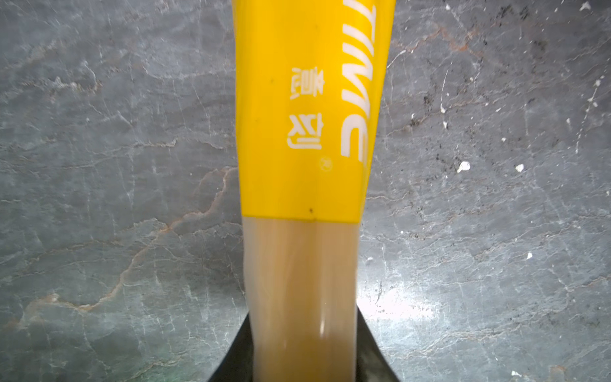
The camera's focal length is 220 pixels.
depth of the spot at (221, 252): 18.4cm.
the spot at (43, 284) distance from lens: 17.8cm.
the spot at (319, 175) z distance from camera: 6.0cm.
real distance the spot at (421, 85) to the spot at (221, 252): 22.1cm.
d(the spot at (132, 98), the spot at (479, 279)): 33.0cm.
